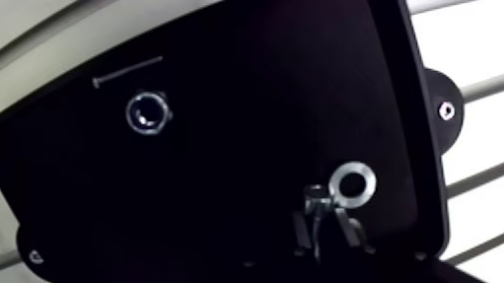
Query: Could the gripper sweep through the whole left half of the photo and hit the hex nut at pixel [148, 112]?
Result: Yes.
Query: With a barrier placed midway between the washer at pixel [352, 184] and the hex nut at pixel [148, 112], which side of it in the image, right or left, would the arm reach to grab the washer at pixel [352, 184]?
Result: Right.
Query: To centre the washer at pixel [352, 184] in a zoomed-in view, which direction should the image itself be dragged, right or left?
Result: Left.
